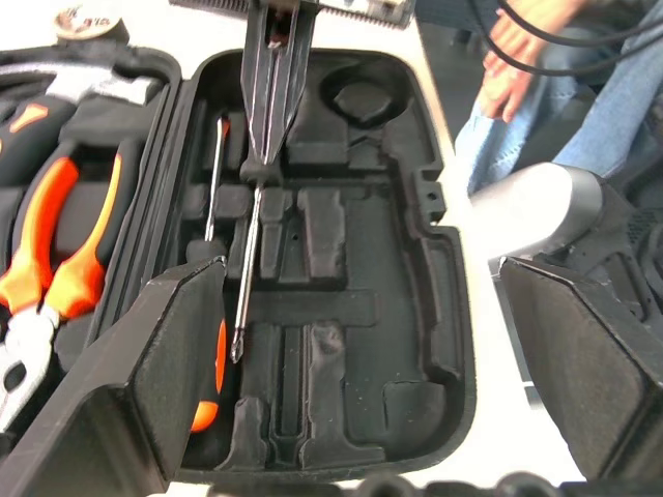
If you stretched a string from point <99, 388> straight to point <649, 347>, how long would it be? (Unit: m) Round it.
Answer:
0.08 m
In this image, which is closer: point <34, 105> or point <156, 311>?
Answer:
point <156, 311>
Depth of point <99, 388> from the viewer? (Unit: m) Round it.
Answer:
0.06 m
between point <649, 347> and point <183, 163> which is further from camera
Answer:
point <183, 163>
